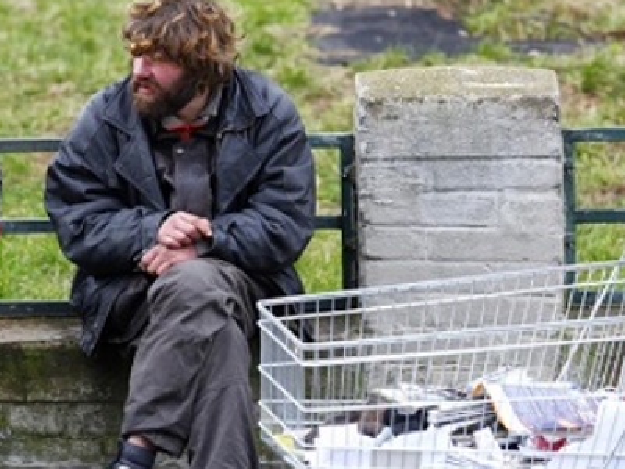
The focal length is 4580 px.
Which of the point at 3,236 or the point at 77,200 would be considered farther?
the point at 3,236

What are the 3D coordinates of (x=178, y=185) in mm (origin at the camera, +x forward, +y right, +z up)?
(11856, -346, 127)

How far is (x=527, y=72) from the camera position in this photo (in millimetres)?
12525

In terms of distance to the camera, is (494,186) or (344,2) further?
(344,2)

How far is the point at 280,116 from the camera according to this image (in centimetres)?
1187

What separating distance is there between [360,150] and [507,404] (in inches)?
100

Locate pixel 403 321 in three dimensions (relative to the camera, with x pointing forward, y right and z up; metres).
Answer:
(12.20, 0.24, -0.23)

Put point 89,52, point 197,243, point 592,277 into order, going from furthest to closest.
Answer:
point 89,52
point 592,277
point 197,243

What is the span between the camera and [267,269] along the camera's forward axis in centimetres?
1168

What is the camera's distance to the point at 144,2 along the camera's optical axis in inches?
463

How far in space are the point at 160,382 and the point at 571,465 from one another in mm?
1779

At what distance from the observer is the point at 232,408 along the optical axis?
36.6 ft

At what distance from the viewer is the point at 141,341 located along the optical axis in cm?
1141

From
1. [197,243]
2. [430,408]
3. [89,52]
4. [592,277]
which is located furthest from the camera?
[89,52]

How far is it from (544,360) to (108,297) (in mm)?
1194

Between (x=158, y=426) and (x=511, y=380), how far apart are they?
4.71ft

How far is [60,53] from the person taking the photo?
2028cm

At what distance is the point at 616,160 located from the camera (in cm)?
1722

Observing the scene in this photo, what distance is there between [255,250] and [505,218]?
907 mm

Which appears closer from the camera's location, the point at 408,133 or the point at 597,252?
the point at 408,133

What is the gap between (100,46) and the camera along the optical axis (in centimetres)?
2050

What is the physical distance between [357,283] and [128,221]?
1.09 metres

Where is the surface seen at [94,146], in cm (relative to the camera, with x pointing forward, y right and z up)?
(1184, -56, 23)
